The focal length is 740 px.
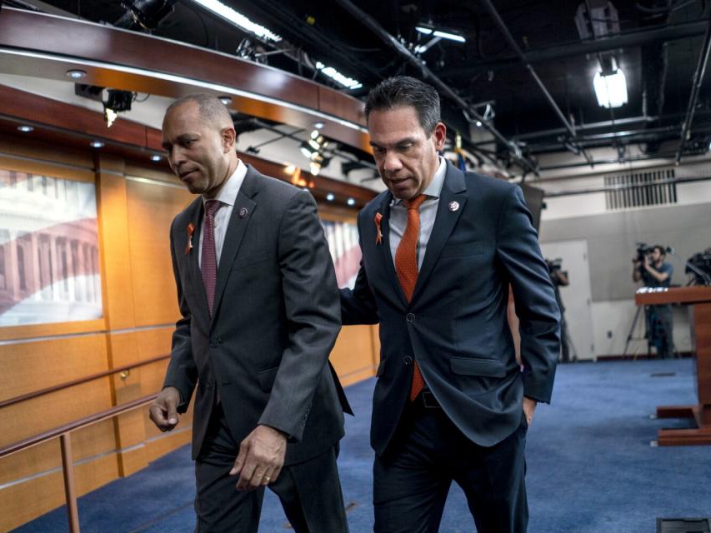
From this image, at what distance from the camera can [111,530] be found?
172 inches

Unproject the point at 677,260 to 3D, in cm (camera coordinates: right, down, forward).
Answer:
(561, -11, 1283)

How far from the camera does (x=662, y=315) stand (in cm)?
1204

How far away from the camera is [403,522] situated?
1.79 meters

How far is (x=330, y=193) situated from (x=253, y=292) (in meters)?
7.93

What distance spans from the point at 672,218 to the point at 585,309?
7.29ft

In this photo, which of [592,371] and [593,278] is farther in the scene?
[593,278]

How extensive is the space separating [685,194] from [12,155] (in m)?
11.5

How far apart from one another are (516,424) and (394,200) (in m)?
0.66

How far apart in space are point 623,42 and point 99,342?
17.8 feet

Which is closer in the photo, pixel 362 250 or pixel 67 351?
pixel 362 250

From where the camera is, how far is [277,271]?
1.79 meters

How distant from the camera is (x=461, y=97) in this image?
880 centimetres

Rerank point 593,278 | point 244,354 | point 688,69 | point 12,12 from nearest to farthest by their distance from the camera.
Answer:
point 244,354, point 12,12, point 688,69, point 593,278

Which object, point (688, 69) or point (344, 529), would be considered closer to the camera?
point (344, 529)

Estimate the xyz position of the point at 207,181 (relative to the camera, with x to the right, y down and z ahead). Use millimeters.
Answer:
(-362, -209, 1815)

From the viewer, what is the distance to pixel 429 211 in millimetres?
1888

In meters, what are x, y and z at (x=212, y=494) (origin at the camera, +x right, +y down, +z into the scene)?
(-0.35, 0.56, 1.81)

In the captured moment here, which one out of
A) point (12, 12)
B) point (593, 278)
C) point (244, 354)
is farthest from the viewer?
point (593, 278)

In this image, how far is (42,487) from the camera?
17.1 feet

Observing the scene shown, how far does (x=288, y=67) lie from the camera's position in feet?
23.9

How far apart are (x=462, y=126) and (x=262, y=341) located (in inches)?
369

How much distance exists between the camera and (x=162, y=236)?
691cm
